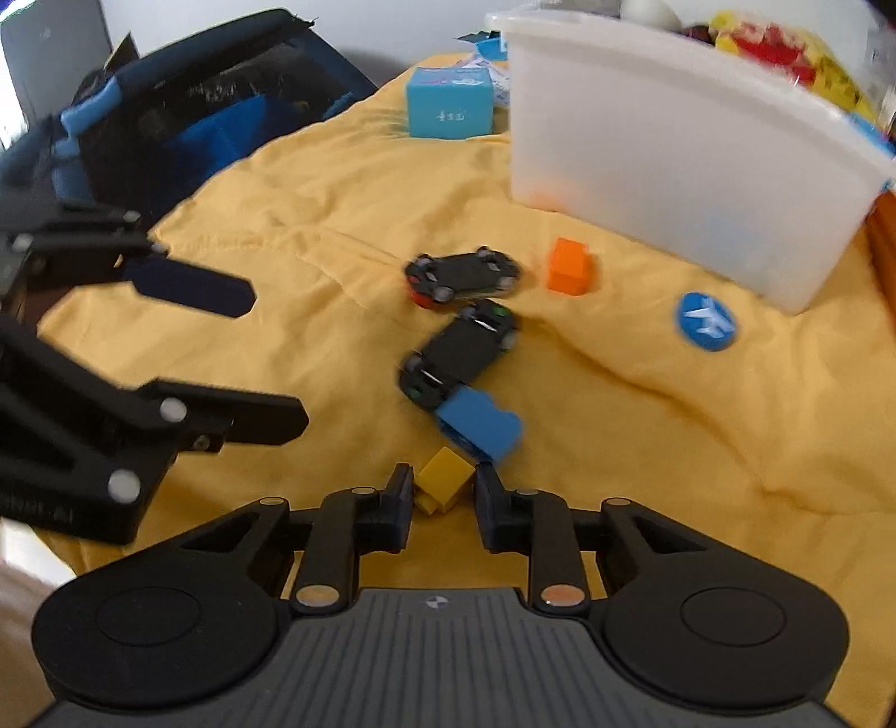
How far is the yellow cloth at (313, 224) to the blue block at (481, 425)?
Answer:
18.9cm
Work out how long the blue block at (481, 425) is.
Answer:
3.3cm
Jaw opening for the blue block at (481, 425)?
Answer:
2.2cm
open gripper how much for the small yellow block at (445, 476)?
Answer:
2.5cm
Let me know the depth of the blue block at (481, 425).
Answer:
16.2cm
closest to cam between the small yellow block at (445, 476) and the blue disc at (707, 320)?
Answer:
The small yellow block
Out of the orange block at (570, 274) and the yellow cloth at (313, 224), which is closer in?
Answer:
The orange block
